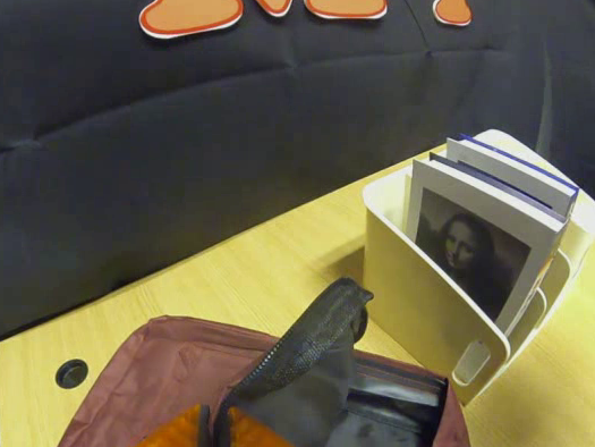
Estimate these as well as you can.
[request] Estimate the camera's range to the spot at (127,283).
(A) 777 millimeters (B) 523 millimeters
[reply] (B)
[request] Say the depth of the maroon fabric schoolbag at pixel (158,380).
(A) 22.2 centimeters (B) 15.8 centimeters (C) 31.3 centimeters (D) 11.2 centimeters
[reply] (C)
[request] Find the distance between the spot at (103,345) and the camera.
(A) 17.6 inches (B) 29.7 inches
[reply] (A)
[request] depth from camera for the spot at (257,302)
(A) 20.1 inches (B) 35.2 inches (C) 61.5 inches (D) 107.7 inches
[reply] (A)
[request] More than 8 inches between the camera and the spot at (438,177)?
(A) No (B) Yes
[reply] (B)
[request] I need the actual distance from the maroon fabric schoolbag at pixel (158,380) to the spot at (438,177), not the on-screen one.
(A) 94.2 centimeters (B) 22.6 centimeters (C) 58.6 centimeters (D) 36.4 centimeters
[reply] (D)
